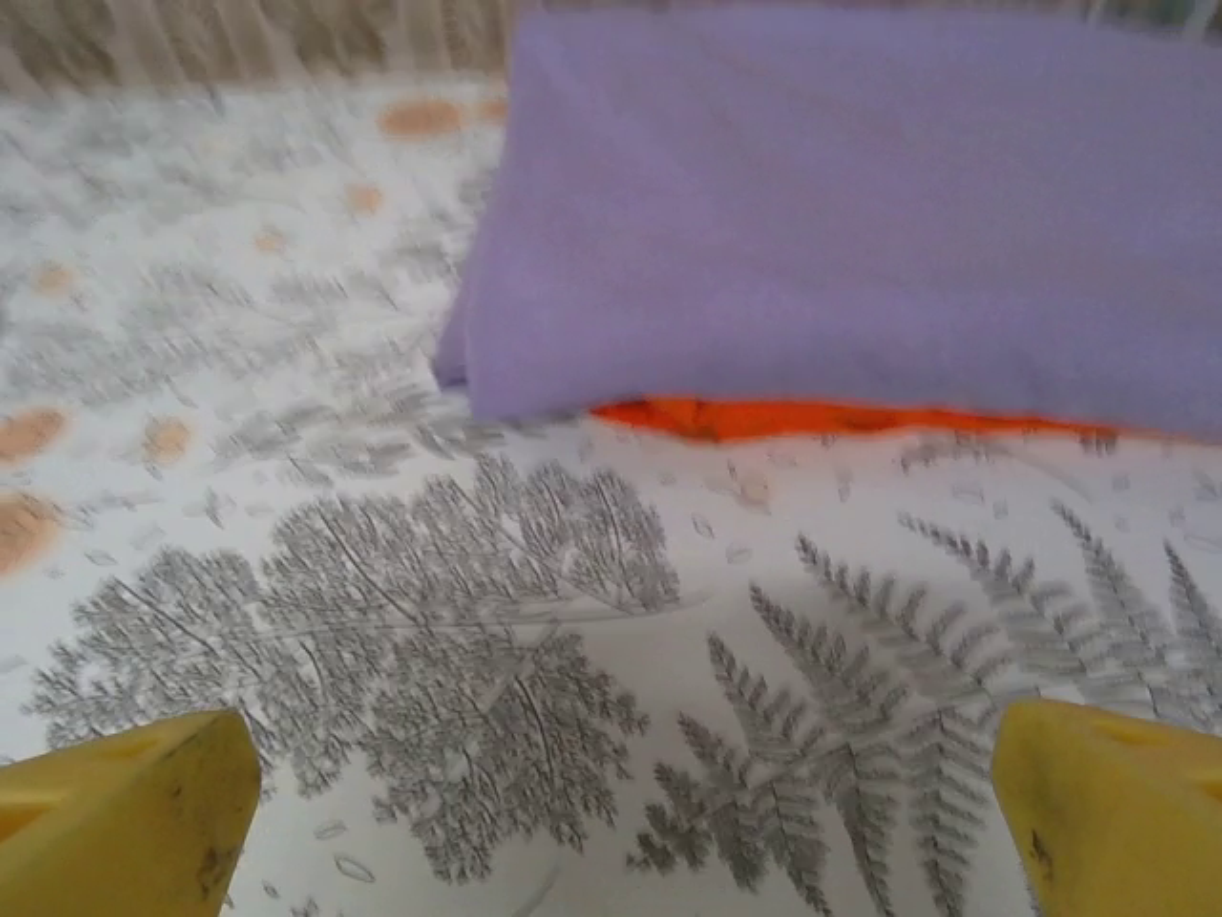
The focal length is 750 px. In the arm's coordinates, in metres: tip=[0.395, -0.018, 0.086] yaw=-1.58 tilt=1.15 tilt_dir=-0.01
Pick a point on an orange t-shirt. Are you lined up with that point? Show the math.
Orange t-shirt: pixel (841, 419)
Where the gripper would land if lowered vertically: (632, 873)
Offset right in the picture ≈ 0.063 m
Offset up in the picture ≈ 0.113 m
Picture right, in the arm's axes = (cos(yaw), sin(yaw)) = (cos(-1.58), sin(-1.58)) = (-0.009, -1.000)
Picture up, in the arm's axes = (-sin(yaw), cos(yaw)) = (1.000, -0.009)
Move = offset right × picture right + offset up × picture up = 0.063 × (-0.009, -1.000) + 0.113 × (1.000, -0.009) = (0.112, -0.064) m
Goal = tip + move = (0.395, -0.018) + (0.112, -0.064) = (0.507, -0.082) m
Distance to move = √(0.112² + (-0.064)²) = 0.129 m
Lined up (within 0.02 m)? 0.129 ≥ 0.02, so no
